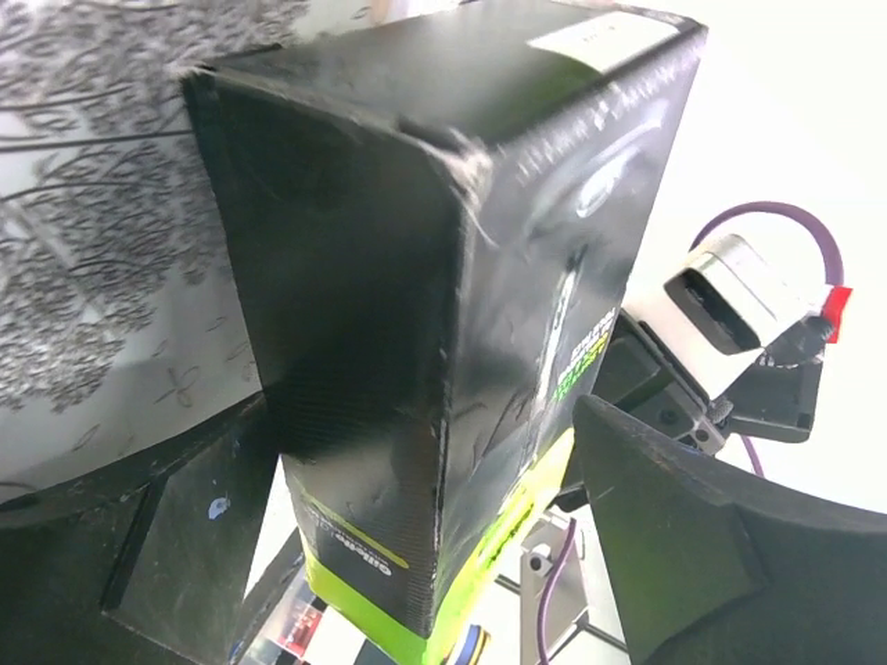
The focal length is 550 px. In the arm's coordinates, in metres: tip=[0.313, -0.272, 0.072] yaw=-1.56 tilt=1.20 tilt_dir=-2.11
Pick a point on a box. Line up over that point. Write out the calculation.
Box: at (435, 183)
Spot straight below the gripper: (427, 403)
Error right in the image ≈ 0.019 m
Error up in the image ≈ 0.090 m
Image right, in the arm's axes = (cos(yaw), sin(yaw)) = (cos(-1.56), sin(-1.56)) = (0.011, -1.000)
Image up, in the arm's axes = (-sin(yaw), cos(yaw)) = (1.000, 0.011)
Move = error right * image right + error up * image up = 0.019 * (0.011, -1.000) + 0.090 * (1.000, 0.011) = (0.090, -0.018) m
Goal = tip + move = (0.313, -0.272) + (0.090, -0.018) = (0.403, -0.290) m
Length of the move = sqrt(0.090^2 + (-0.018)^2) = 0.092 m
Lined up before the move (within 0.02 m)? 0.092 >= 0.02, so no
